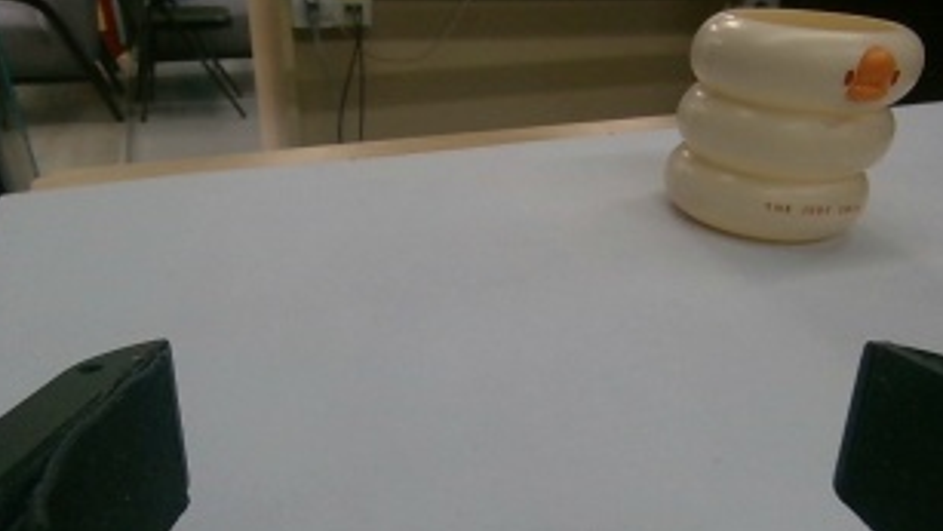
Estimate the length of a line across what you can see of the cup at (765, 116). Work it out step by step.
Real size: about 10.0 cm
Edge pixels: (683, 98), (890, 145)
Apparent size = sqrt((890 - 683)^2 + (145 - 98)^2) = 212 px
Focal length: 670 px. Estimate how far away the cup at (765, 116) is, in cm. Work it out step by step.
Distance = focal length * real size / apparent size = 670 * 10.0 / 212 = 31.6 cm
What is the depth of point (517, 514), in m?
0.186
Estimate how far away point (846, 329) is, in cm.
27.4
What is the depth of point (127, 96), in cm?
330.6
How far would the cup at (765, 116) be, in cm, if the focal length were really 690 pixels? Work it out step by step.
Distance = focal length * real size / apparent size = 690 * 10.0 / 212 = 32.5 cm
